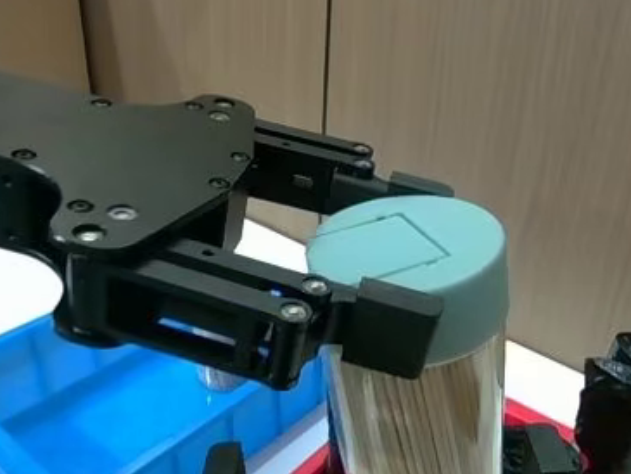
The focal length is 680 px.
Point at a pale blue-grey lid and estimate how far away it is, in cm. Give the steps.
Location: (438, 246)
Edge pixels: (354, 206), (504, 323)
Span in pixels = √((504 − 354)² + (323 − 206)²) = 190 px
True span ≈ 4.9 cm
Distance from the camera = focal length × true span / span in pixels = 680 × 4.9 / 190 = 17.5 cm
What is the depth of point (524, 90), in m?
0.559
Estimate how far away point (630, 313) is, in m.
0.570
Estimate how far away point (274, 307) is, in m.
0.130
